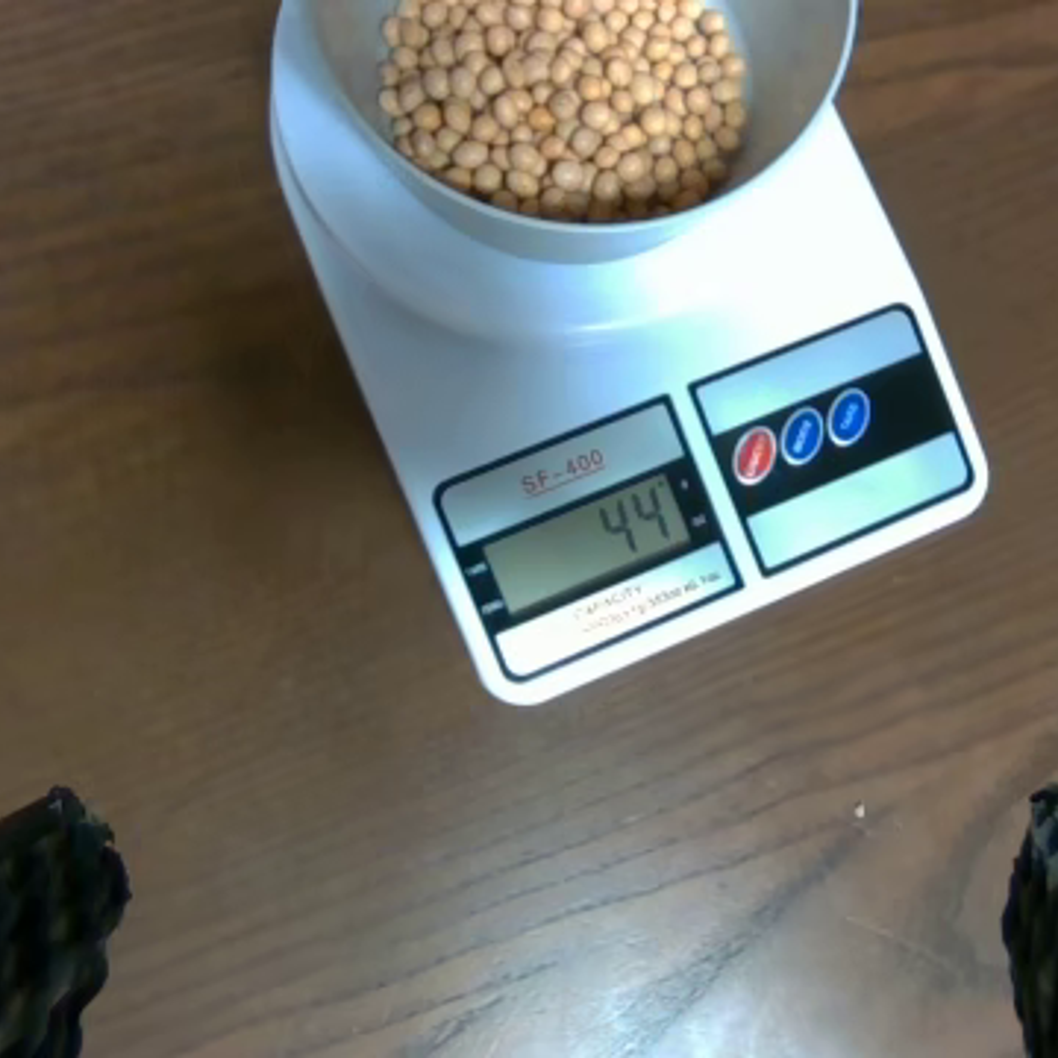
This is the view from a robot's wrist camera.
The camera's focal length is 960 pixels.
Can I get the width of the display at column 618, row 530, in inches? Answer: about 0.8 inches
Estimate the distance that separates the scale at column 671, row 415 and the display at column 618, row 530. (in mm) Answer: about 34 millimeters
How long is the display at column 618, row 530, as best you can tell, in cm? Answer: about 5.1 centimeters
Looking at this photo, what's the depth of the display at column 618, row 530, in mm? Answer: about 251 millimeters
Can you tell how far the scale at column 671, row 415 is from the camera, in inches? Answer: about 10.0 inches
